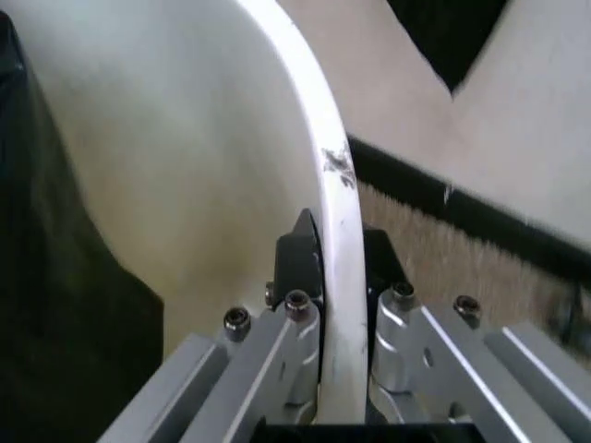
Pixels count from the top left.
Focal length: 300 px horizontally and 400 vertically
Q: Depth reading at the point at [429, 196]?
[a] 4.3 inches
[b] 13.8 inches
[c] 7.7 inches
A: b
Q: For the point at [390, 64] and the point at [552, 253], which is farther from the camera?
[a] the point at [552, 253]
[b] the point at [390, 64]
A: a
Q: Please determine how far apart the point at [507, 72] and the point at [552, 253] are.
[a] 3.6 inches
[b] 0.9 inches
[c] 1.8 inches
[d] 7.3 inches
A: d
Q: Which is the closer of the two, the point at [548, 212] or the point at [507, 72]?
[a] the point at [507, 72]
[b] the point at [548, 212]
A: a
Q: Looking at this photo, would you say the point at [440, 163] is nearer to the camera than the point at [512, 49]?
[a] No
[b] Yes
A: a
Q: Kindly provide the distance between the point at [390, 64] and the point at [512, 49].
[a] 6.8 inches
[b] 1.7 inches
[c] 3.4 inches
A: c
